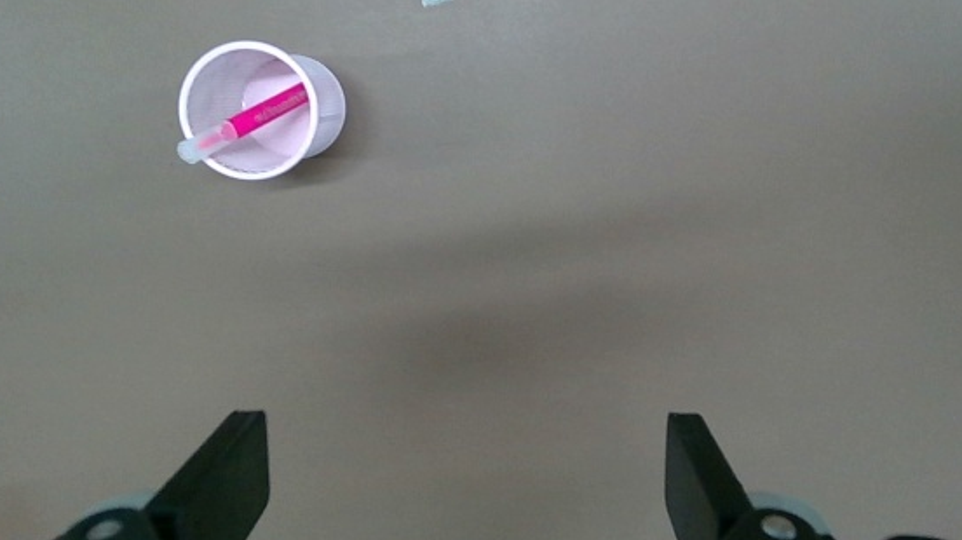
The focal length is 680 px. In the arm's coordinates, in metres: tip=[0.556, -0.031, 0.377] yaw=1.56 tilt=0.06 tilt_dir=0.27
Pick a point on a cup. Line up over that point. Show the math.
Cup: pixel (323, 114)
Going straight down, the gripper lands at: (492, 184)
Error right in the image ~ -0.114 m
Error up in the image ~ 0.062 m
Image right, in the arm's axes = (cos(yaw), sin(yaw)) = (cos(1.56), sin(1.56)) = (0.011, 1.000)
Image up, in the arm's axes = (-sin(yaw), cos(yaw)) = (-1.000, 0.011)
Move = error right * image right + error up * image up = -0.114 * (0.011, 1.000) + 0.062 * (-1.000, 0.011) = (-0.063, -0.113) m
New position = tip + move = (0.556, -0.031) + (-0.063, -0.113) = (0.493, -0.144) m
Distance to move = sqrt((-0.063)**2 + (-0.113)**2) = 0.129 m
Lined up before moving (within 0.02 m)? 0.129 >= 0.02, so no
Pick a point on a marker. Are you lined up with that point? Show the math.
Marker: pixel (265, 117)
Going straight down, the gripper lands at: (492, 184)
Error right in the image ~ -0.153 m
Error up in the image ~ 0.060 m
Image right, in the arm's axes = (cos(yaw), sin(yaw)) = (cos(1.56), sin(1.56)) = (0.011, 1.000)
Image up, in the arm's axes = (-sin(yaw), cos(yaw)) = (-1.000, 0.011)
Move = error right * image right + error up * image up = -0.153 * (0.011, 1.000) + 0.060 * (-1.000, 0.011) = (-0.062, -0.152) m
New position = tip + move = (0.556, -0.031) + (-0.062, -0.152) = (0.494, -0.183) m
Distance to move = sqrt((-0.062)**2 + (-0.152)**2) = 0.164 m
Lined up (within 0.02 m)? 0.164 >= 0.02, so no
